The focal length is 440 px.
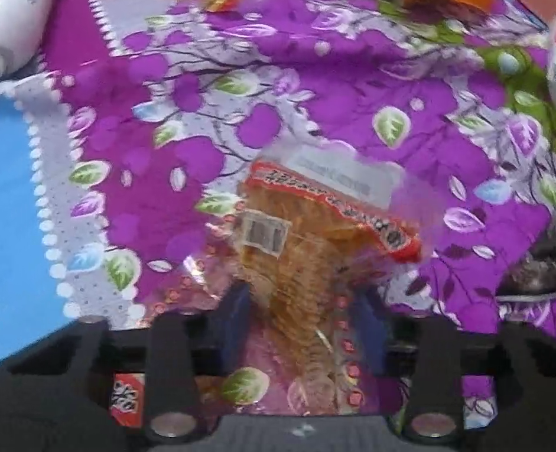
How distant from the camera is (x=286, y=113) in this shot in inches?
8.32

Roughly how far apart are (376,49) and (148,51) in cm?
12.1

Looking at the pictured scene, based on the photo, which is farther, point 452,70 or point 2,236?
point 452,70

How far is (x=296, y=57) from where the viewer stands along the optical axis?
211 mm

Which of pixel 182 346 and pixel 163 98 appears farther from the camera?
pixel 163 98

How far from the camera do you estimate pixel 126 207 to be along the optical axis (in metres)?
0.188

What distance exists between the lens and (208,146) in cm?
20.4

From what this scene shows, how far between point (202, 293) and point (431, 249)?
0.313ft

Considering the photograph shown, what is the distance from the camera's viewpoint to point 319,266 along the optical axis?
0.140 metres

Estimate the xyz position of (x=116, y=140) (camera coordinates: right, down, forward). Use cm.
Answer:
(-8.1, -4.2, 20.8)

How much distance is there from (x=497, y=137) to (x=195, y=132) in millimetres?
150

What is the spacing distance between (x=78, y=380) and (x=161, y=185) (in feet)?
0.425

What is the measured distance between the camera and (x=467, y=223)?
18.3cm

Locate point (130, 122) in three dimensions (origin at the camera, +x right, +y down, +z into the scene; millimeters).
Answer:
(-76, -52, 213)

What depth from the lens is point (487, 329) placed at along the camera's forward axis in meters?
0.160

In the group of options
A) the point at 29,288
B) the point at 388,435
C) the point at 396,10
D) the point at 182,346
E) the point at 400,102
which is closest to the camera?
the point at 388,435

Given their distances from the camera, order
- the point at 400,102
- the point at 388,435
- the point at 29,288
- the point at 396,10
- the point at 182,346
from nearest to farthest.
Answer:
1. the point at 388,435
2. the point at 182,346
3. the point at 29,288
4. the point at 400,102
5. the point at 396,10

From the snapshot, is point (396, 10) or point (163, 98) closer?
point (163, 98)

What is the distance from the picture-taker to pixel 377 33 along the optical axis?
233 mm

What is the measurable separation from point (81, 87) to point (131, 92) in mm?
30

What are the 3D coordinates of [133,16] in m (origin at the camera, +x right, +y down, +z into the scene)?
(-0.096, -0.134, 0.254)

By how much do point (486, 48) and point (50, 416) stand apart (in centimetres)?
24.7

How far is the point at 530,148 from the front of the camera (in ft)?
0.631
